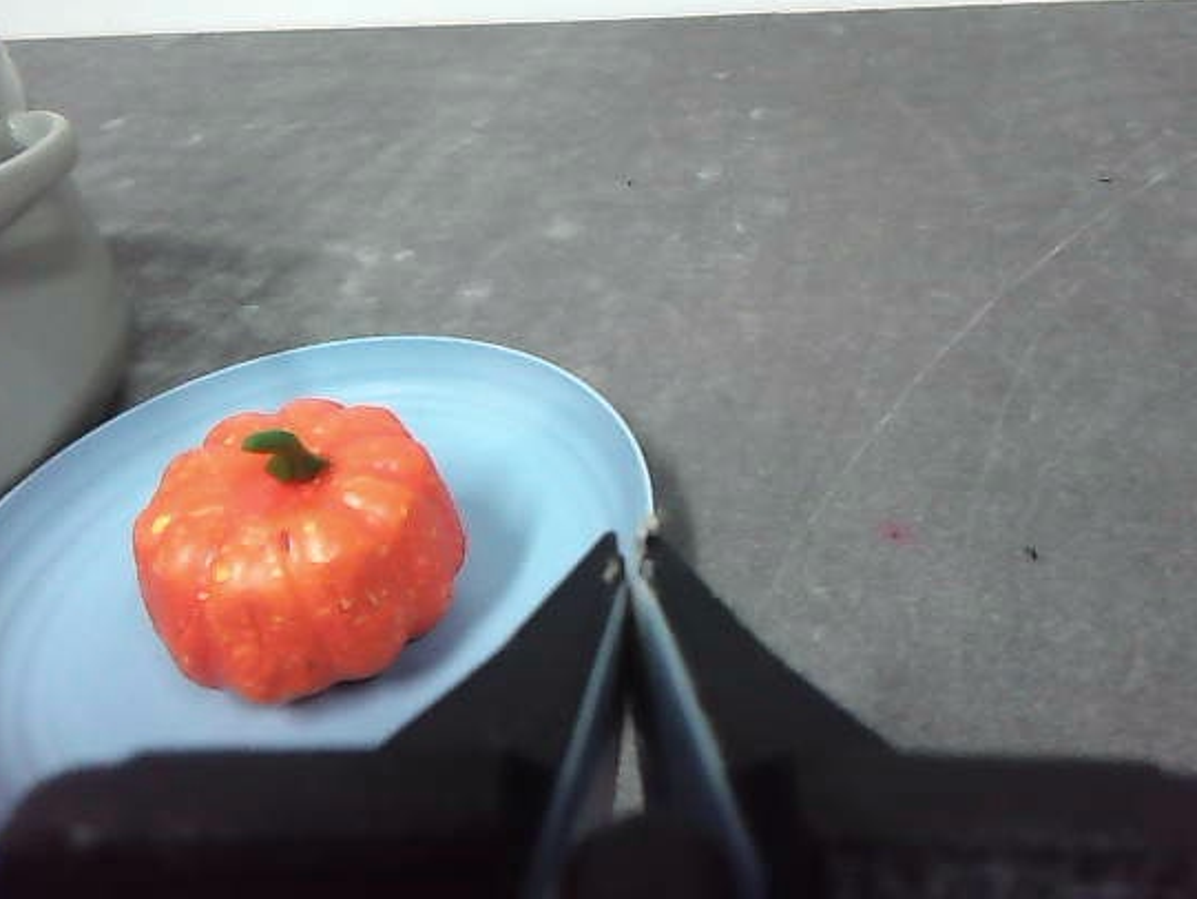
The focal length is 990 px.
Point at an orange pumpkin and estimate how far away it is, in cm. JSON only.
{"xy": [299, 543], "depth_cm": 23.2}
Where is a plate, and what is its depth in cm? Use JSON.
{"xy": [40, 672], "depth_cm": 27.3}
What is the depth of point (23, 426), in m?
0.30
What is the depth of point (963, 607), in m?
0.27
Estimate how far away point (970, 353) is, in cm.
35.9
